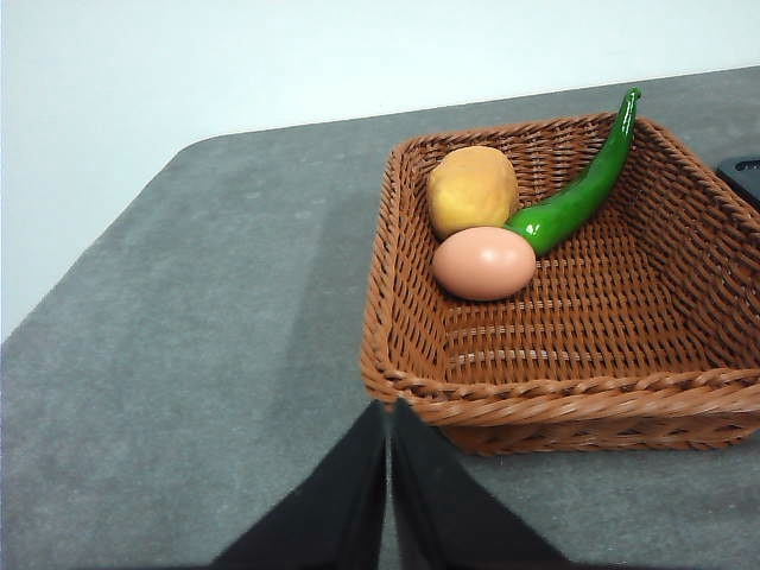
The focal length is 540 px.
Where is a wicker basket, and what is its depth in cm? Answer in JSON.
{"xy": [570, 398], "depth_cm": 19.1}
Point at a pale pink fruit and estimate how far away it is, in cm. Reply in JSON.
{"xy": [483, 263], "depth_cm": 30.1}
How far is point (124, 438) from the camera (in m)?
0.28
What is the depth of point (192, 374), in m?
0.32
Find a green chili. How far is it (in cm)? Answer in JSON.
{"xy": [583, 189], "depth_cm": 36.6}
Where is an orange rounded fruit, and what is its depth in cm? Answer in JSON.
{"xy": [474, 189], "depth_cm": 34.3}
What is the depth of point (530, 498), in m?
0.23
